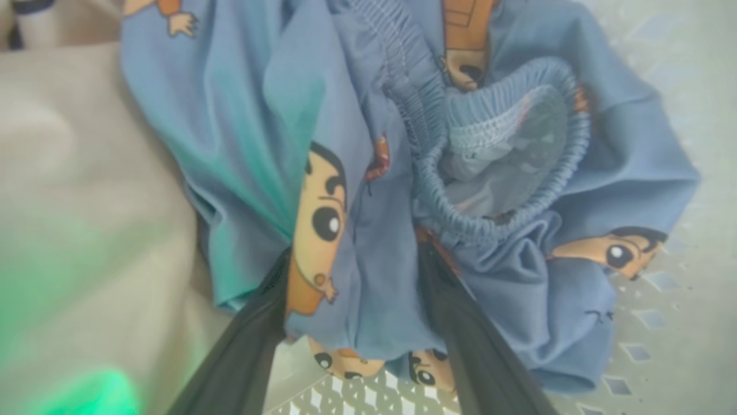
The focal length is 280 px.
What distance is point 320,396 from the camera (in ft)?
0.457

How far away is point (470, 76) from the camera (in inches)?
4.09

